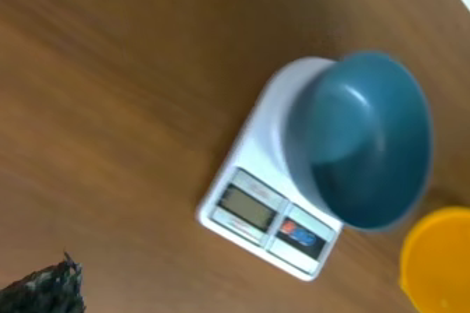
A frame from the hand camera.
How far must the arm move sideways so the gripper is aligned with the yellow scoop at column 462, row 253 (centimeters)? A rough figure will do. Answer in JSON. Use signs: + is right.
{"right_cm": 9}
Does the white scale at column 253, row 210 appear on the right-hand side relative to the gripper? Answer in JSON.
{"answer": false}
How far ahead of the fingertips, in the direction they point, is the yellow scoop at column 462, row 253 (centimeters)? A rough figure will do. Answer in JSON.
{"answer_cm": 13}
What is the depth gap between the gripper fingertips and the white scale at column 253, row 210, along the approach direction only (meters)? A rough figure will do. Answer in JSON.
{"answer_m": 0.29}
